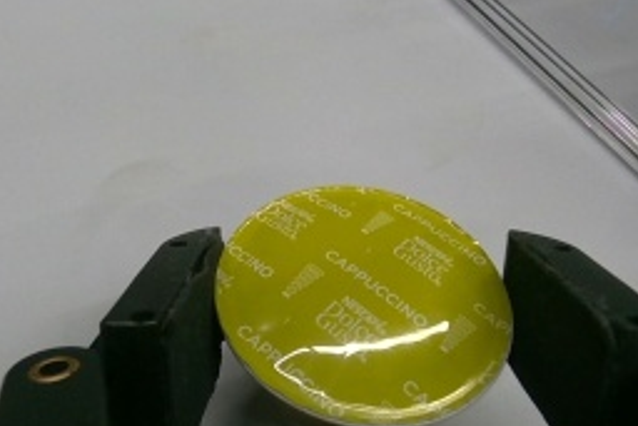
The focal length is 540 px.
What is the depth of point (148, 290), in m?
0.079
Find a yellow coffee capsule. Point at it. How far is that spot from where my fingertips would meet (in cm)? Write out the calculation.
Where the fingertips would meet: at (358, 270), depth ~ 11.2 cm
Yellow coffee capsule: at (362, 302), depth ~ 9.2 cm
Ahead = object depth - fingertip depth = 9.2 - 11.2 = -2.0 cm
Right of the fingertips ~ -0.1 cm
Down from the fingertips ~ 0.4 cm
Total distance = sqrt(ahead**2 + right**2 + down**2) = sqrt((-2.0)**2 + (-0.1)**2 + 0.4**2) = 2.0 cm
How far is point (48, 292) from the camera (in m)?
0.159
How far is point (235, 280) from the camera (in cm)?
9.4
